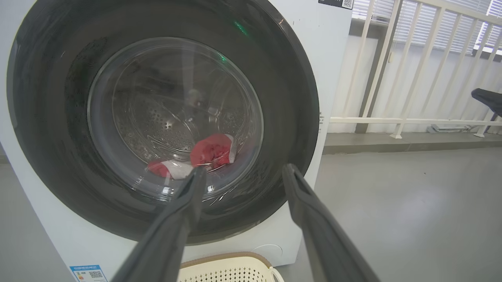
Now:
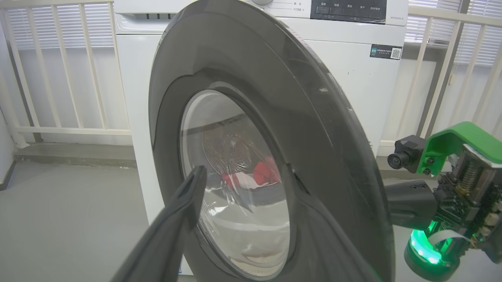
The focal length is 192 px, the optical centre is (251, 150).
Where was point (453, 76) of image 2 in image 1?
[392, 54]
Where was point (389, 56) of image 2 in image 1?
[340, 4]
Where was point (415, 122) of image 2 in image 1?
[359, 99]
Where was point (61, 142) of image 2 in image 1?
out of view
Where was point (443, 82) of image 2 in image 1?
[383, 59]
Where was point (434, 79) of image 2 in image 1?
[376, 56]
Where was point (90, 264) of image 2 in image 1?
out of view
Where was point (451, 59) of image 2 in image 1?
[391, 37]
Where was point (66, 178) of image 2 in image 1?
out of view
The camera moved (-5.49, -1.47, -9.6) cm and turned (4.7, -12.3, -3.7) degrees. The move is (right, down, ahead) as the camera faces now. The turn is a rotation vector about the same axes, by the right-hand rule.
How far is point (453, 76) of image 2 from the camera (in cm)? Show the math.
Same point in image 1: (392, 54)
Lens distortion: too large to triangulate
Estimated depth ≈ 132.4 cm
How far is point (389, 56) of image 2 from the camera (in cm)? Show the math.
Same point in image 1: (340, 4)
Lens distortion: too large to triangulate
Estimated depth ≈ 38.8 cm
